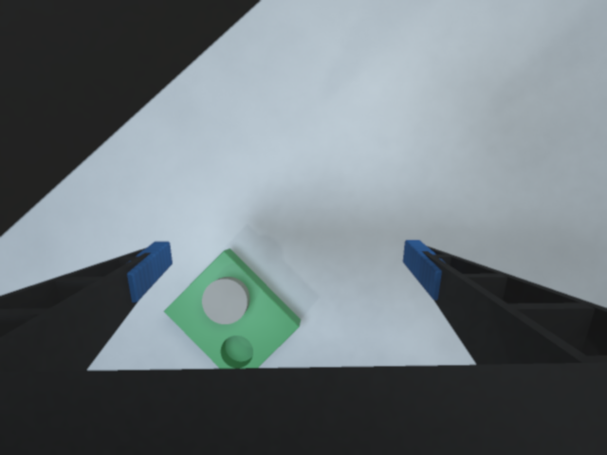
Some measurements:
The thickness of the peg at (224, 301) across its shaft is 1.2 inches.
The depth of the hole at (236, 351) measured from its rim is 0.4 inches.
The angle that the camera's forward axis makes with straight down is 3 deg.
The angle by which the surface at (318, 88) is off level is 0 deg.
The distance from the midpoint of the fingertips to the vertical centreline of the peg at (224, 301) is 2.4 inches.
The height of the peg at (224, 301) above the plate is 0.3 inches.
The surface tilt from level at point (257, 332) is 0 deg.
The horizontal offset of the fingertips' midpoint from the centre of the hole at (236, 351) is 3.4 inches.
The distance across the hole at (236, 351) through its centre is 0.9 inches.
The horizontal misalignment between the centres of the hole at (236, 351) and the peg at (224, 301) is 1.5 inches.
